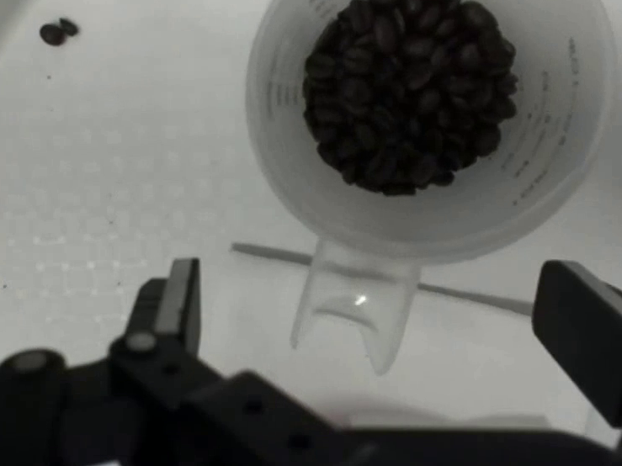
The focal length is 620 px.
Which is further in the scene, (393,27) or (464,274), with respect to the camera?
(464,274)

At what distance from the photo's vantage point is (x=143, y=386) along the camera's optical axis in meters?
0.104

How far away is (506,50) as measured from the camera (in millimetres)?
192

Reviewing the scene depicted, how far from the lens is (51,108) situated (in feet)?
0.791

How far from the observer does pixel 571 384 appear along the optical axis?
0.786 feet

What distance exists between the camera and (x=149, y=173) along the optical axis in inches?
9.56

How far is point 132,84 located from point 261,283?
93 millimetres

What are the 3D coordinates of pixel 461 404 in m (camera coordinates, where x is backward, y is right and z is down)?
(-0.246, 0.057, 0.065)

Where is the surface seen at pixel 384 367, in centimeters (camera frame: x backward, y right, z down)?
(-24.5, 2.8, 5.2)

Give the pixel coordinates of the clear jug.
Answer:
(559, 129)

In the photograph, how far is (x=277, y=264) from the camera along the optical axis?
24.2 cm

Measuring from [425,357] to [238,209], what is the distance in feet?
0.300

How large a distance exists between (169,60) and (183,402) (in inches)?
6.65

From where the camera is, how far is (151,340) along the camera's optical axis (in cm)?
11.4

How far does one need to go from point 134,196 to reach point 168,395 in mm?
158

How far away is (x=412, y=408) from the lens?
0.248 m

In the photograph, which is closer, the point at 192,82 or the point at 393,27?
the point at 393,27
